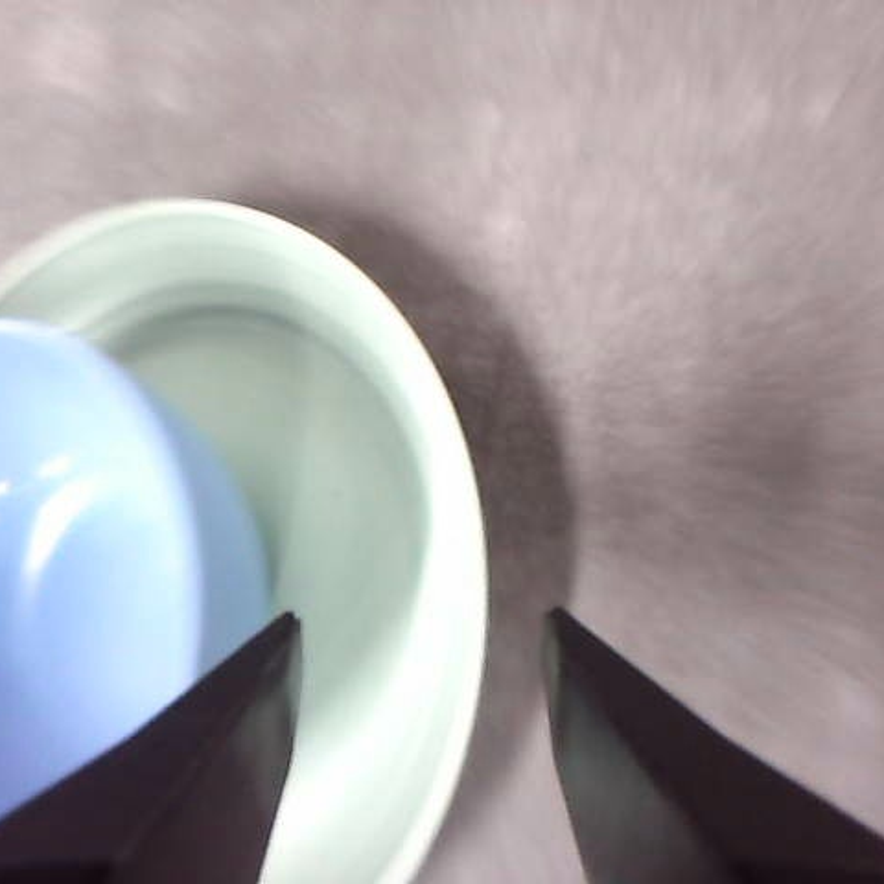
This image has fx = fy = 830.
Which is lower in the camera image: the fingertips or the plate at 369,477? The fingertips
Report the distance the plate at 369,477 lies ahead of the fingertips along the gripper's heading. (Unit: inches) About 3.1 inches
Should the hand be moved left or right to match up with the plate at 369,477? Left
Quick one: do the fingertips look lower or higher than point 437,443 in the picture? Lower
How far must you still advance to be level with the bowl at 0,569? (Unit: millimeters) About 98 millimeters
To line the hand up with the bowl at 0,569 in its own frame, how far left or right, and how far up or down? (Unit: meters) Left: 0.116 meters, down: 0.045 meters
